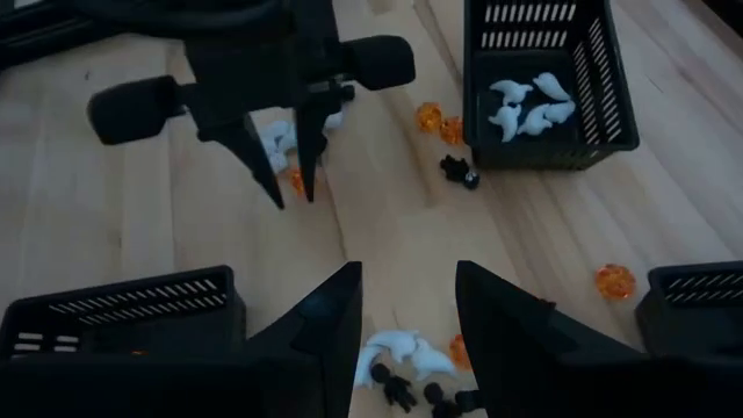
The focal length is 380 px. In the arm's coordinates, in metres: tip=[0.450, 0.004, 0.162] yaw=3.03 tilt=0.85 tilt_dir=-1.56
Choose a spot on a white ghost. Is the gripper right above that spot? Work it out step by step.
White ghost: at (506, 117)
Spot straight below the gripper: (421, 350)
Error right in the picture ≈ 0.080 m
Error up in the picture ≈ 0.181 m
Picture right, in the arm's axes = (cos(yaw), sin(yaw)) = (cos(3.03), sin(3.03)) = (-0.994, 0.111)
Picture up, in the arm's axes = (-sin(yaw), cos(yaw)) = (-0.111, -0.994)
Move = error right × picture right + error up × picture up = 0.080 × (-0.994, 0.111) + 0.181 × (-0.111, -0.994) = (-0.100, -0.171) m
Target = tip + move = (0.450, 0.004) + (-0.100, -0.171) = (0.350, -0.167) m
Length of the move = √((-0.100)² + (-0.171)²) = 0.198 m
Lined up (within 0.02 m)? 0.198 ≥ 0.02, so no
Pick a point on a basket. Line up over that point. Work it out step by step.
Basket: at (529, 36)
Spot straight below the gripper: (421, 350)
Error right in the picture ≈ 0.112 m
Error up in the picture ≈ 0.265 m
Picture right, in the arm's axes = (cos(yaw), sin(yaw)) = (cos(3.03), sin(3.03)) = (-0.994, 0.111)
Picture up, in the arm's axes = (-sin(yaw), cos(yaw)) = (-0.111, -0.994)
Move = error right × picture right + error up × picture up = 0.112 × (-0.994, 0.111) + 0.265 × (-0.111, -0.994) = (-0.141, -0.251) m
Target = tip + move = (0.450, 0.004) + (-0.141, -0.251) = (0.309, -0.247) m
Length of the move = √((-0.141)² + (-0.251)²) = 0.288 m
Lined up before moving (within 0.02 m)? 0.288 ≥ 0.02, so no
